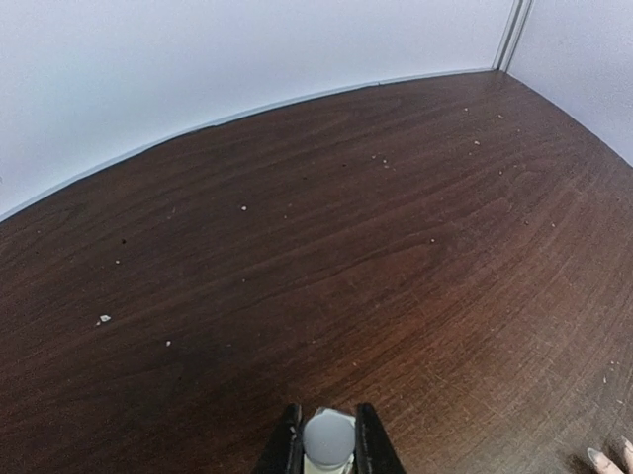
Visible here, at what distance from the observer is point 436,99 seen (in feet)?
1.371

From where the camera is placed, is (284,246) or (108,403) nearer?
(108,403)

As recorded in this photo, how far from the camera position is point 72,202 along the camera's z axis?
0.255 metres

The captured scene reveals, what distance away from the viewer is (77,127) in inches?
10.56

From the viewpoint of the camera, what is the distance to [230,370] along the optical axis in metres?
0.185

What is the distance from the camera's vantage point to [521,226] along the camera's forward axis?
0.918 feet

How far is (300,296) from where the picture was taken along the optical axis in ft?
0.721

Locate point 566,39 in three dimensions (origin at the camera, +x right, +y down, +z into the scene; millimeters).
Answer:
(468, -405, 442)

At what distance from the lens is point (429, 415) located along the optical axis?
17.6 cm

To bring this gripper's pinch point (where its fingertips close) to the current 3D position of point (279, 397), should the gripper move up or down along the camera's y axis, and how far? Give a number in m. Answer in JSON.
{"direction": "down", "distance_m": 0.034}

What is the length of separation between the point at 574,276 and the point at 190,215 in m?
0.344

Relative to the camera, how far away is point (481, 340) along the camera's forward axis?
0.208 meters

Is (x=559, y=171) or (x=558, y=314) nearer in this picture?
(x=558, y=314)

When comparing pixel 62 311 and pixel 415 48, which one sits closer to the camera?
pixel 62 311

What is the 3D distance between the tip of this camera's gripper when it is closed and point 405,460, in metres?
0.105

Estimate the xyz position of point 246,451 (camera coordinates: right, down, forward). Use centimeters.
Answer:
(-4.3, 11.3, 15.7)

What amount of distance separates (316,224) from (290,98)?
0.778ft

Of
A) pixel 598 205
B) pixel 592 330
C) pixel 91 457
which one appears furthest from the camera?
pixel 598 205

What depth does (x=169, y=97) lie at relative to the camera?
314mm

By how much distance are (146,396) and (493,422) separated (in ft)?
0.705

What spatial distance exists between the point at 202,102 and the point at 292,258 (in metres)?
0.237

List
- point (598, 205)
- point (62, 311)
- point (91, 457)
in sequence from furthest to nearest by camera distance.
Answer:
point (598, 205)
point (62, 311)
point (91, 457)

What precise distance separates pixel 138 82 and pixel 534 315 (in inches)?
16.80

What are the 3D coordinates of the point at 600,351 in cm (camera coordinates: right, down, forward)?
(23.0, 8.7, 20.3)

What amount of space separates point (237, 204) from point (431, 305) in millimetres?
170

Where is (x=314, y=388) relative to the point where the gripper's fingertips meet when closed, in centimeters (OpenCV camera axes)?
(-0.8, 3.0, 9.0)

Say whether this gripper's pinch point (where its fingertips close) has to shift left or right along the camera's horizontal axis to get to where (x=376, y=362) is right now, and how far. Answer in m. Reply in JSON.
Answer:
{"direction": "right", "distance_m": 0.030}
